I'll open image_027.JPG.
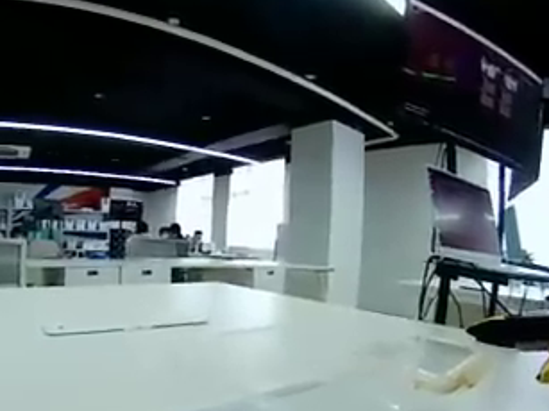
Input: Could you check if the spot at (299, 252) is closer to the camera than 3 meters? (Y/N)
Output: N.
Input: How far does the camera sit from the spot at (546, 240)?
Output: Roughly 3.60 meters.
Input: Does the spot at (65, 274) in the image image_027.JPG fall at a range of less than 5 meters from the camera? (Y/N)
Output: Y.
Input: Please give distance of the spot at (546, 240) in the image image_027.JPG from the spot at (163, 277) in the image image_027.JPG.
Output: Roughly 4.15 meters.
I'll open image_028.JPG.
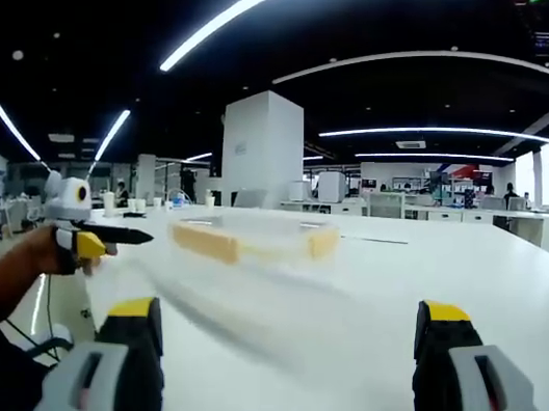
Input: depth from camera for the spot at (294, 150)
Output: Roughly 3.74 meters.
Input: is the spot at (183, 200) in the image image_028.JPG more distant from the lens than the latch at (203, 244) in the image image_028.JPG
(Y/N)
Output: Y.
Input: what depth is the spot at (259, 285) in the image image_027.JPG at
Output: Roughly 3.16 meters.
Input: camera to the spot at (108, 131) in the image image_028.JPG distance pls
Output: Roughly 4.21 meters.
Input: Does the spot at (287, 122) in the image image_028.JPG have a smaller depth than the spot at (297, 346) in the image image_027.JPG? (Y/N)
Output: N.
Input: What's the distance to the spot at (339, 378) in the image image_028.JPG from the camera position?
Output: Roughly 0.10 meters.
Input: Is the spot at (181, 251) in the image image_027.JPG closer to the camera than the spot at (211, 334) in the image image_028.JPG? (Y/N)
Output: N.
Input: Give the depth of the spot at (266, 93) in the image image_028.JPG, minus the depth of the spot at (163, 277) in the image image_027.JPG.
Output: 0.65 meters.
